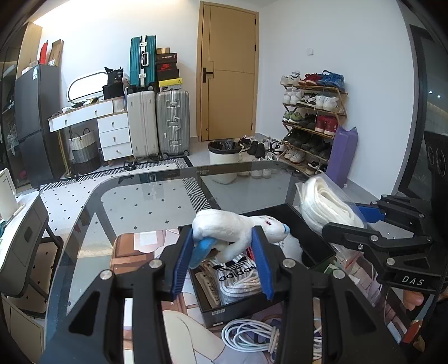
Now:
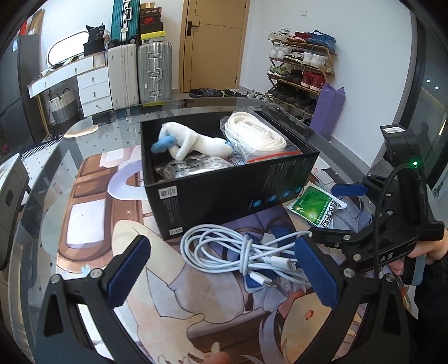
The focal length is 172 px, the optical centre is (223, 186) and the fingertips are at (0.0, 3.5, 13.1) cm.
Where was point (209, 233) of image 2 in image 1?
[246, 325]
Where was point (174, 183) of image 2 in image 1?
[224, 307]
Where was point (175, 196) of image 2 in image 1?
[223, 312]
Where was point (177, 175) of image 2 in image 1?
[222, 286]
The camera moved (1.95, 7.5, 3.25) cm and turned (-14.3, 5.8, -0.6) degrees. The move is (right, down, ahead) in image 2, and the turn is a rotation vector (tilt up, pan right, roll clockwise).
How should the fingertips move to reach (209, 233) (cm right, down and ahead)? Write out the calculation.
Same point in image 1: (246, 325)
Lens distortion: too large to triangulate
Estimated depth ~ 15.4 cm
Right of the camera = (x - centre x) * depth / focal length = (209 - 223) * 15.4 / 172 = -1.3 cm
Down from the camera = (y - centre y) * depth / focal length = (233 - 186) * 15.4 / 172 = 4.2 cm
From the fingertips = (right, down, depth) - fingertips = (-1.3, 4.2, 15.4) - (0.0, 3.5, 13.1) = (-1.3, 0.7, 2.3) cm
Would the fingertips close on that exact spot? no
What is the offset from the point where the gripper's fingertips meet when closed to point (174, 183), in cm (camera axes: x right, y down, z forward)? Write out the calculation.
Same point in image 1: (224, 307)
Lens distortion: too large to triangulate
Estimated depth ~ 11.4 cm
Right of the camera = (x - centre x) * depth / focal length = (174 - 223) * 11.4 / 172 = -3.2 cm
Down from the camera = (y - centre y) * depth / focal length = (183 - 186) * 11.4 / 172 = -0.2 cm
From the fingertips = (right, down, depth) - fingertips = (-3.2, -0.2, 11.4) - (0.0, 3.5, 13.1) = (-3.2, -3.7, -1.7) cm
Would the fingertips close on that exact spot? no
